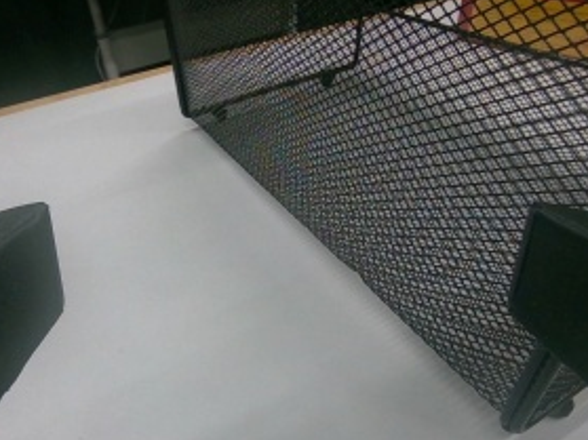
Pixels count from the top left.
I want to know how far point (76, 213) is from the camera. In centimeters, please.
28.3 cm

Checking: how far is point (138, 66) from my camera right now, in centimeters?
167.1 cm

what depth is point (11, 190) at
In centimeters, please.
30.5 cm

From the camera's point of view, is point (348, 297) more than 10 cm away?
Yep

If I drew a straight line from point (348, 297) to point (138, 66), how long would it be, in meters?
1.685 m

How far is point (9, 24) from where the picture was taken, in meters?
1.348 m

